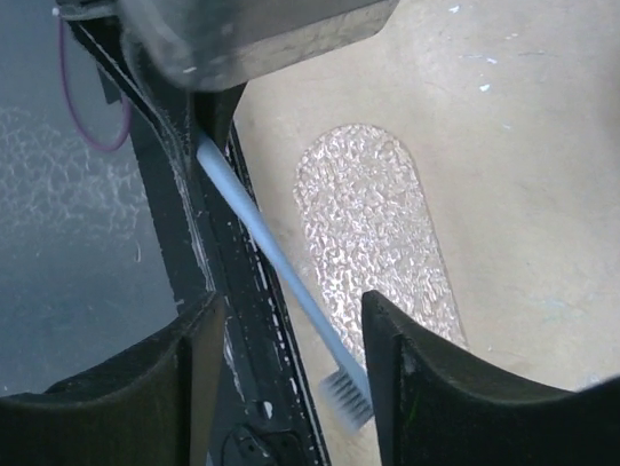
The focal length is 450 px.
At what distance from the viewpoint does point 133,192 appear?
0.501m

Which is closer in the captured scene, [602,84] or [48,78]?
[602,84]

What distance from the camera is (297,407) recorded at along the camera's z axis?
456mm

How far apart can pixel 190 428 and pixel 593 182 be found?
1.236ft

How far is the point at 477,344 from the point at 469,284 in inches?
2.11

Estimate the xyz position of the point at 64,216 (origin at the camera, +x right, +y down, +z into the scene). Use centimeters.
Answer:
(-30.0, -2.0, 53.7)

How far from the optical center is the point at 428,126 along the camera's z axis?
1.317ft

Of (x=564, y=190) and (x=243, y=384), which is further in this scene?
(x=243, y=384)

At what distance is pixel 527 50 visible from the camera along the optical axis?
1.224ft

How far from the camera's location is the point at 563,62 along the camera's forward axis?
36.5cm

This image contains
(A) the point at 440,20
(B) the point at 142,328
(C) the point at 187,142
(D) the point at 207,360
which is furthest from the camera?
(B) the point at 142,328

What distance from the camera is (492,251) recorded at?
0.390m

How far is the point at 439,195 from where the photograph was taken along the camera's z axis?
0.402 meters

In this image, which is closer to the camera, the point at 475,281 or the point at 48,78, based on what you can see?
the point at 475,281

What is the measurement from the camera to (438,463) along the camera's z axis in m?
0.065

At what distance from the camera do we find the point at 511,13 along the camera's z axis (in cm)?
37.5

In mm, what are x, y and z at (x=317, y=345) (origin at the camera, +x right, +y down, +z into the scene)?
(7, 113, 448)

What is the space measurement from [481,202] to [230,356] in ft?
0.958

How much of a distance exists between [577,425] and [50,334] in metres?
0.639

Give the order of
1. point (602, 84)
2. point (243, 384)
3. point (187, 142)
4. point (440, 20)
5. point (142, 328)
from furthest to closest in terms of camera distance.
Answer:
point (142, 328) > point (243, 384) > point (440, 20) > point (602, 84) > point (187, 142)

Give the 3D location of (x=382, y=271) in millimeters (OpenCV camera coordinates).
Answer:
(68, 37, 421)

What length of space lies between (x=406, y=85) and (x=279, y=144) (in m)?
0.131

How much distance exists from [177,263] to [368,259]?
0.687 ft
